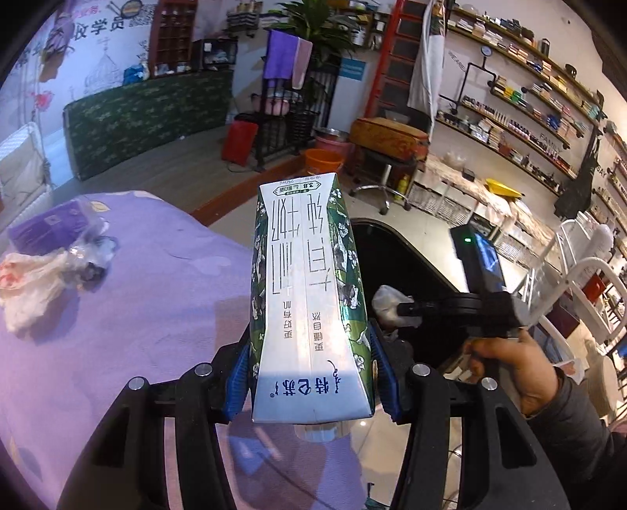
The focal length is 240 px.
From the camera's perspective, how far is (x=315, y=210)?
4.66 inches

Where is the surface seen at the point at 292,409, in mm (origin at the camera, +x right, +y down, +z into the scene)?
(-9, 53, 77)

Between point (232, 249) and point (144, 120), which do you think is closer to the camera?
point (232, 249)

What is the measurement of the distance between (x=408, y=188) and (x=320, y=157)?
0.737 meters

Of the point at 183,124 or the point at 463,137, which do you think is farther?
the point at 183,124

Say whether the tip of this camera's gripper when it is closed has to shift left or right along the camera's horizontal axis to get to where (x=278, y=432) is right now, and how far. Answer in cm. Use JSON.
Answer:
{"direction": "left", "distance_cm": 2.5}

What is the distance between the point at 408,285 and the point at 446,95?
1.943 metres

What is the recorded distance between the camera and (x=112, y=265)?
212 mm

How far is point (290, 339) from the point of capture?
88 mm

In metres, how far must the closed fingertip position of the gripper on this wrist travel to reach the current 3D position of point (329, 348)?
0.046

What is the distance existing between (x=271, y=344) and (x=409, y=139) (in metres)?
1.527

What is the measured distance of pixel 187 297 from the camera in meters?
0.198

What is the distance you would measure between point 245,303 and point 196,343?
56mm

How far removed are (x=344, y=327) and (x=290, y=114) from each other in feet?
6.481

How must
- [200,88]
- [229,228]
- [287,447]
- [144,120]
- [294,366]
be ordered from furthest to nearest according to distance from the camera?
[200,88] > [144,120] > [229,228] > [287,447] > [294,366]

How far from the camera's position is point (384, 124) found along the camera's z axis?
1319mm

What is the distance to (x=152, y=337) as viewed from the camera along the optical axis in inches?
6.47

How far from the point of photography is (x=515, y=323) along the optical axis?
0.445 ft

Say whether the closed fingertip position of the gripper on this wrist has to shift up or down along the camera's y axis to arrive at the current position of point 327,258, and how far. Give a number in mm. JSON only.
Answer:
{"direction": "up", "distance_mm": 37}

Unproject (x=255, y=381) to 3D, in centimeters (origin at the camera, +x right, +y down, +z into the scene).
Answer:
(-2.3, 4.5, 8.3)

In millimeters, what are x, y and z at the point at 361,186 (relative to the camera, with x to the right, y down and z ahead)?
(379, -636, 1874)

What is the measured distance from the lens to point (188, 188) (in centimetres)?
125.2

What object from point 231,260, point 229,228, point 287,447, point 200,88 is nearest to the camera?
point 287,447

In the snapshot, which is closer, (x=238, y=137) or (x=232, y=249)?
(x=232, y=249)

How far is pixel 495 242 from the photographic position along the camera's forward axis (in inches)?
62.25

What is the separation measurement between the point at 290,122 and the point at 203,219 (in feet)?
3.629

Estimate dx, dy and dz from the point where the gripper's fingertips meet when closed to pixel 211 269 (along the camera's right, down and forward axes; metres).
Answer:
(-0.103, -0.030, 0.093)
